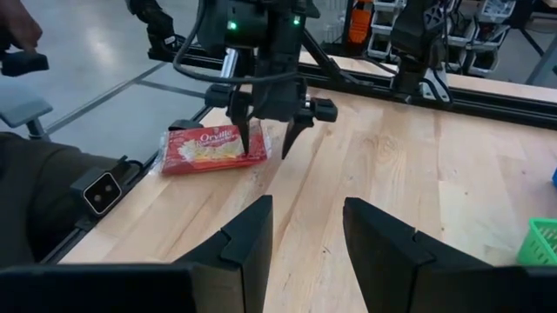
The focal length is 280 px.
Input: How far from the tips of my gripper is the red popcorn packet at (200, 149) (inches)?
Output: The gap is 14.4 in.
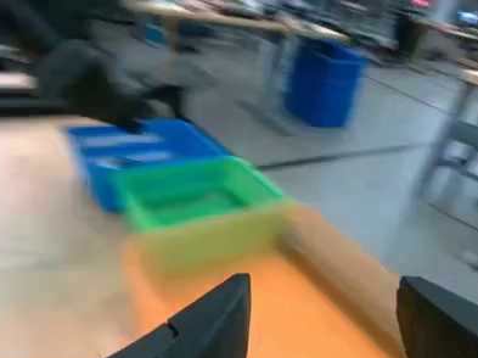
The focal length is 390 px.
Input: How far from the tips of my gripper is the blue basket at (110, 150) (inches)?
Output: The gap is 17.5 in.
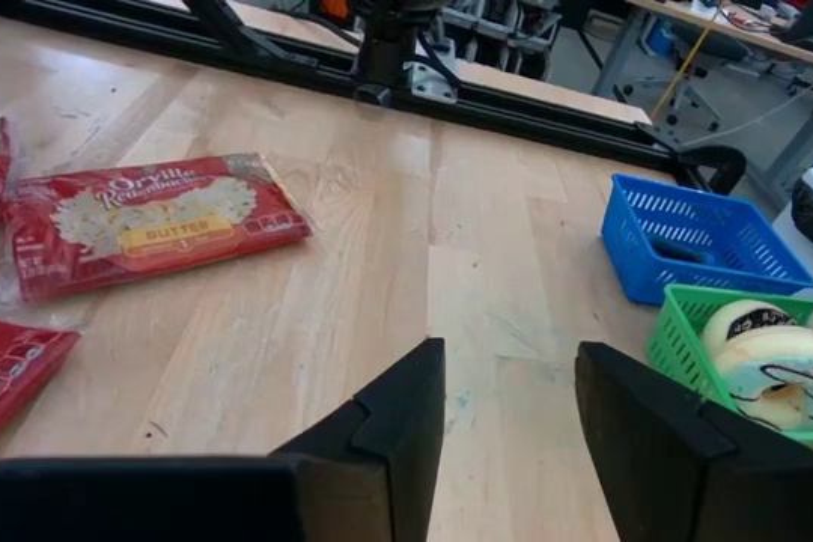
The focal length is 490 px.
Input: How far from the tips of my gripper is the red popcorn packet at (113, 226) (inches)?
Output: The gap is 11.3 in.
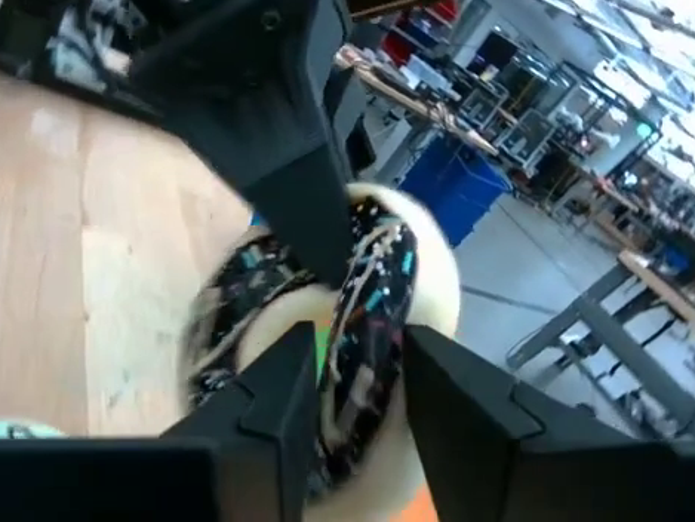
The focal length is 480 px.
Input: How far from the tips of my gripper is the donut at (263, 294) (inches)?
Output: The gap is 1.4 in.
